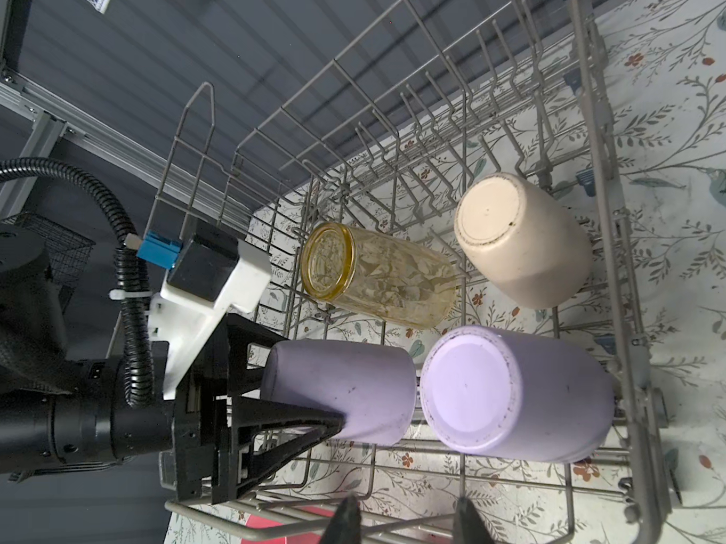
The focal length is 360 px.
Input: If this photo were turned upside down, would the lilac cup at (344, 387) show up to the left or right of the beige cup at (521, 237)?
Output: Right.
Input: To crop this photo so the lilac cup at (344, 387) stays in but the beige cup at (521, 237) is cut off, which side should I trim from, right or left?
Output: Right.
